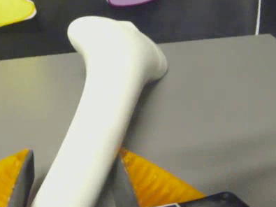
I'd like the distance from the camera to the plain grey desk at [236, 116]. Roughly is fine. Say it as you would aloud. seven inches
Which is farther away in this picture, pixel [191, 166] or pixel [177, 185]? pixel [191, 166]
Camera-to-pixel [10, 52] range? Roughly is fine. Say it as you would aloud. twenty inches
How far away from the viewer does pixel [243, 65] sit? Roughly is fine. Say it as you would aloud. ten inches
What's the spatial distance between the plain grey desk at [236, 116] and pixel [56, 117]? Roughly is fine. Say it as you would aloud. six inches
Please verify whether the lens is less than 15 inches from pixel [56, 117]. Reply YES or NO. YES
